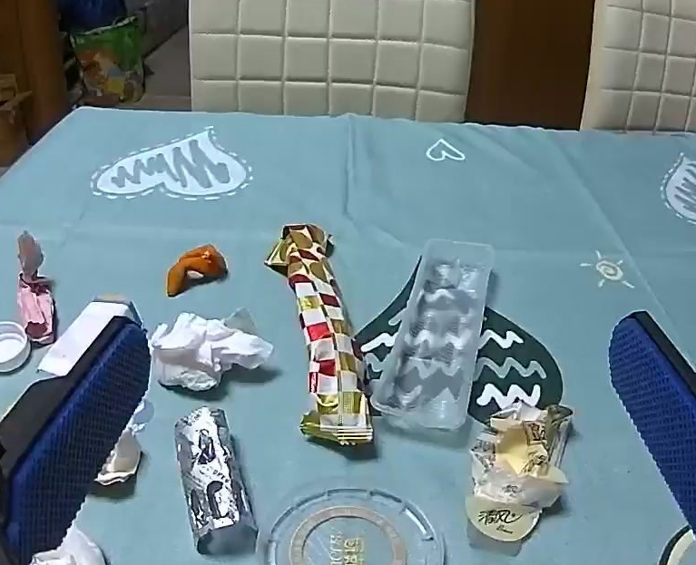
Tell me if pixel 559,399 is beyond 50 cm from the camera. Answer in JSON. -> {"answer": false}
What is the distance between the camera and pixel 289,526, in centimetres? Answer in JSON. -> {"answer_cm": 27.5}
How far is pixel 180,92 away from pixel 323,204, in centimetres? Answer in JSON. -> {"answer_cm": 248.3}
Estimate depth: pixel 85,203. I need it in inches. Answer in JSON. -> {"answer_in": 19.6}
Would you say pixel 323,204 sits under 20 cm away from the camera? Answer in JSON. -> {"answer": false}
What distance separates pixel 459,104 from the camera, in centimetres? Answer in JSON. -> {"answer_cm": 73.9}
